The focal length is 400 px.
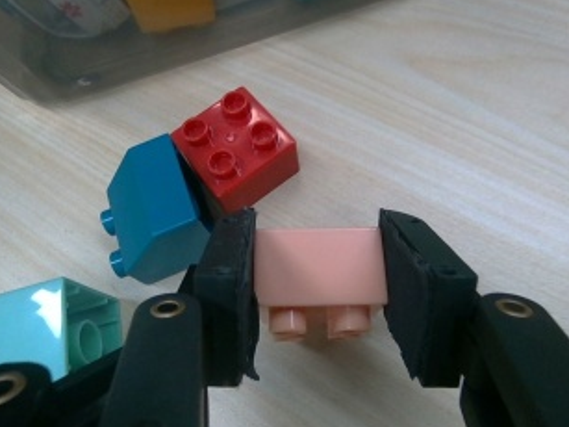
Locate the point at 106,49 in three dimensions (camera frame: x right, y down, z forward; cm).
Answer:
(-6.8, -6.3, 15.3)

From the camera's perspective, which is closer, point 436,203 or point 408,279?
point 408,279

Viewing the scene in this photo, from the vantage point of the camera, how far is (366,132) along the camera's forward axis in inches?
5.97

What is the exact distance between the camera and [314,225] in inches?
5.47

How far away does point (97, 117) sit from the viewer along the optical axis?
0.168m

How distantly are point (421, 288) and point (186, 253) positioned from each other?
7.5 cm

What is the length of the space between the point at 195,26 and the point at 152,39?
0.018 metres

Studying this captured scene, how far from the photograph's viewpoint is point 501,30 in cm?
16.4

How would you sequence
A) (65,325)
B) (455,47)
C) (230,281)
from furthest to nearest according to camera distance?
1. (455,47)
2. (65,325)
3. (230,281)

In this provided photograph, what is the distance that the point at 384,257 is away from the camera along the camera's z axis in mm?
96

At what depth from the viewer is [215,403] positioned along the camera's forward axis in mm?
120

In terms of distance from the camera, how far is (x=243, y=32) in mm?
170

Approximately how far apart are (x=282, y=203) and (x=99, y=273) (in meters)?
0.069

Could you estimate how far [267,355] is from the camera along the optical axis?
12.4 cm

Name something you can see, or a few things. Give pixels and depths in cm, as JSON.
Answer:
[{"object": "red brick", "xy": [238, 153], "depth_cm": 13.1}, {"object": "dark teal brick", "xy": [154, 208], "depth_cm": 11.2}, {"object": "pale turquoise brick", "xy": [39, 327], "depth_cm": 10.2}]

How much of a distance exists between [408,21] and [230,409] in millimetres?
164

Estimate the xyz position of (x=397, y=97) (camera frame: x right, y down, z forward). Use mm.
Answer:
(44, -45, 156)

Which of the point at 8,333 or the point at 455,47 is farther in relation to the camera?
the point at 455,47
